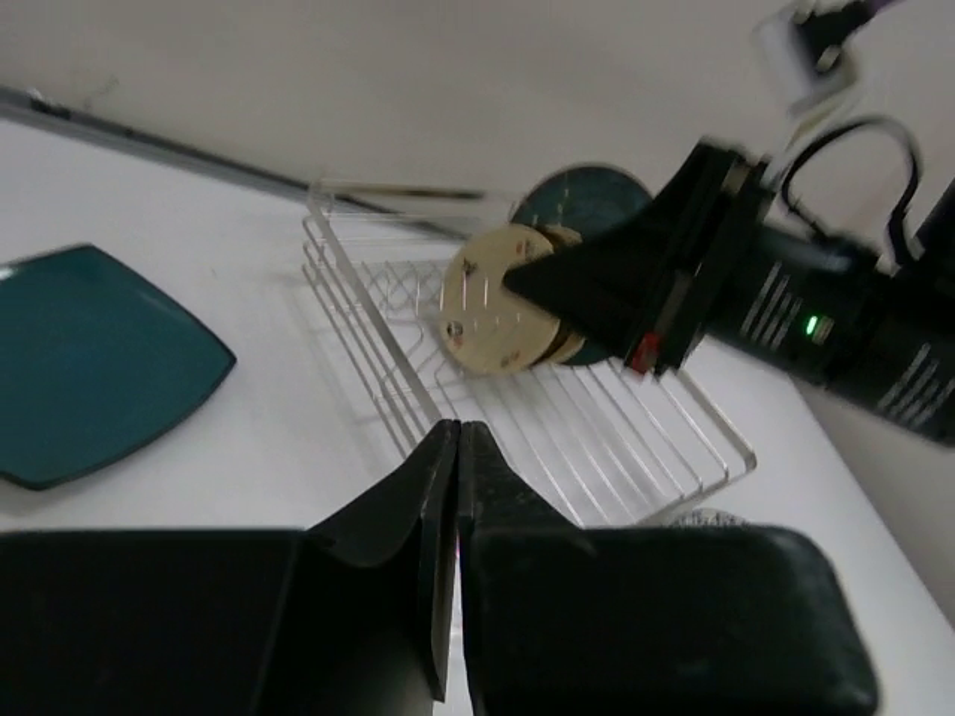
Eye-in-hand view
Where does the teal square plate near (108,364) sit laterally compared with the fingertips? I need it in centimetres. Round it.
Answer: Left by 27 centimetres.
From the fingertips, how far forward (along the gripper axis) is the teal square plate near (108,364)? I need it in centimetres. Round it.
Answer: ~19 centimetres.
